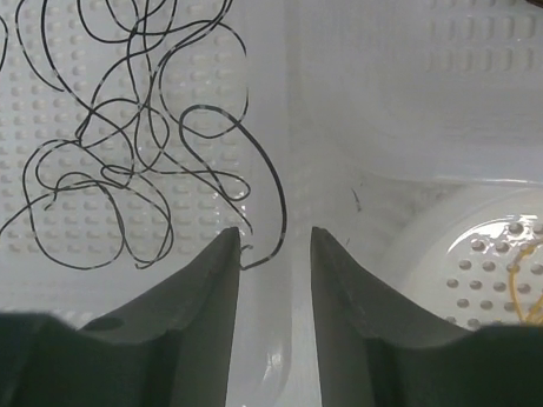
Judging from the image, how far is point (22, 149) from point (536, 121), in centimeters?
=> The distance is about 30.5 centimeters.
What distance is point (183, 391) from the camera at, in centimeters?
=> About 6.2 centimeters.
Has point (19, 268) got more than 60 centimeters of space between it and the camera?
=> No.
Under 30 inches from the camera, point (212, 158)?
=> Yes.
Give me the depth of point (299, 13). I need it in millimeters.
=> I'd estimate 154 millimeters.
